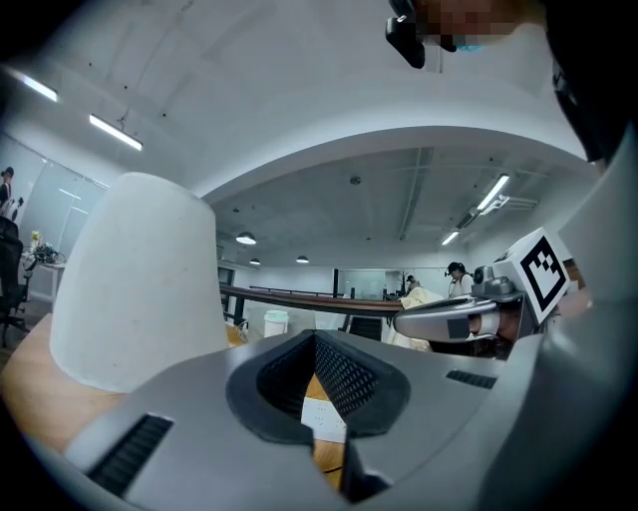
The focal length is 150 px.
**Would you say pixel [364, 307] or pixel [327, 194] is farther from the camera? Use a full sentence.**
Of the two, pixel [364, 307] and pixel [327, 194], the farther is pixel [327, 194].

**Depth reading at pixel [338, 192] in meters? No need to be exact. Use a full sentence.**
The camera is separated from pixel [338, 192] by 3.31 m.

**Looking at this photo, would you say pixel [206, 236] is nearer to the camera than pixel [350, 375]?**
no

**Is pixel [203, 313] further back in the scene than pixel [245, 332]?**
no

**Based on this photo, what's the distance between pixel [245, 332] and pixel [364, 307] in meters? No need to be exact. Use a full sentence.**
The Euclidean distance from pixel [245, 332] to pixel [364, 307] measures 0.59 m.

